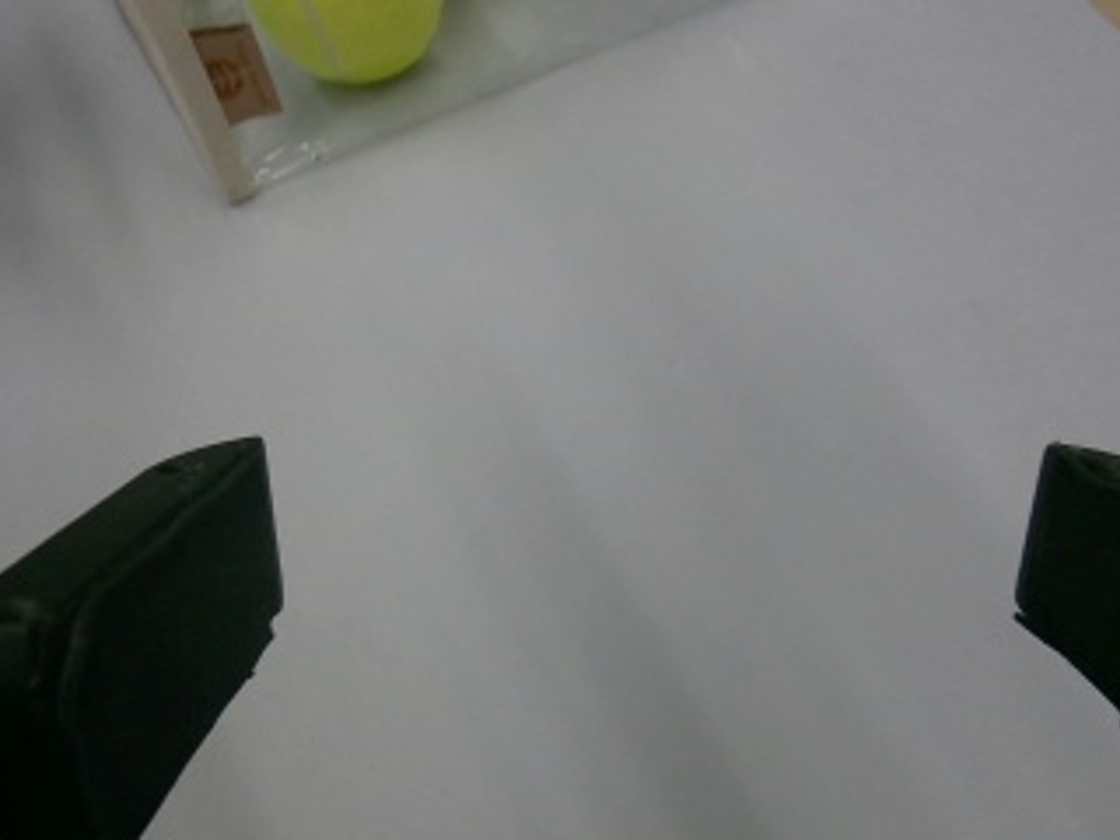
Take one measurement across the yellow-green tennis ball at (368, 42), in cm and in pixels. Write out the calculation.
Real span: about 5.1 cm
Edges: (278, 42), (428, 42)
Apparent span = 428 - 278 = 150 px
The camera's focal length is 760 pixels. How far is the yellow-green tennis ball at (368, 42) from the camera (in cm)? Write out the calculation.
Distance from the camera = focal length * real span / apparent span = 760 * 5.1 / 150 = 25.8 cm
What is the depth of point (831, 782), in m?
0.202
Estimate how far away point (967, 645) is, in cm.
21.5
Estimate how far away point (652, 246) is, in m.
0.263
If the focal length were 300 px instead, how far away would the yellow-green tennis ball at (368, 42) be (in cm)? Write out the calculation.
Distance from the camera = focal length * real span / apparent span = 300 * 5.1 / 150 = 10.2 cm
